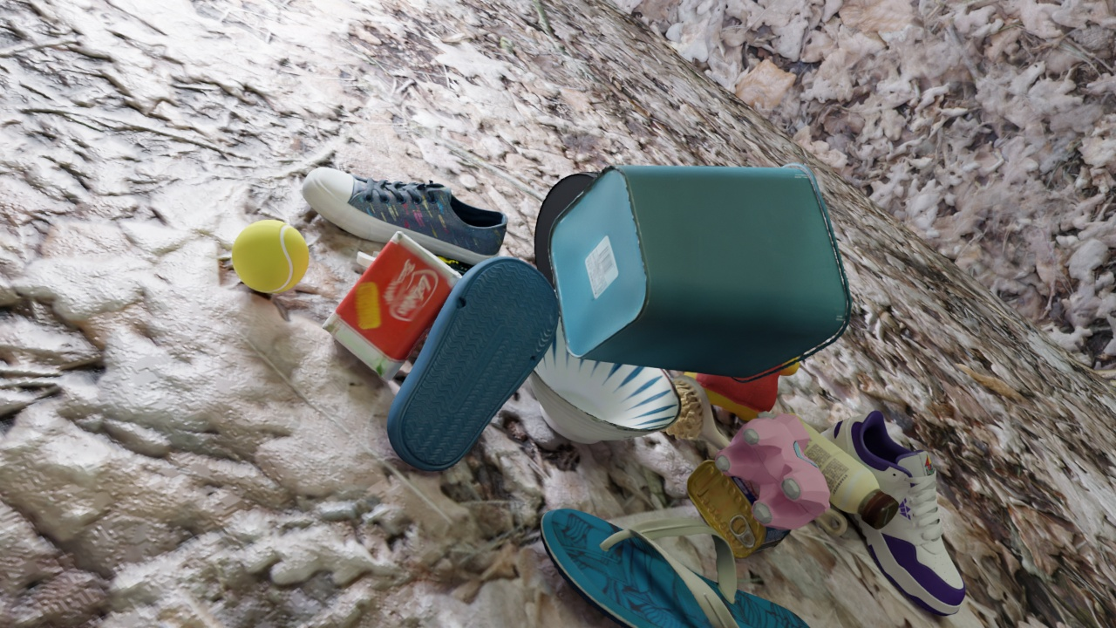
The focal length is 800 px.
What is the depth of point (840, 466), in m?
0.898
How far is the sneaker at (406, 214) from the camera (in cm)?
89.8
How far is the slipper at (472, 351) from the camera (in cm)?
69.5
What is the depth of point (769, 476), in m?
0.765
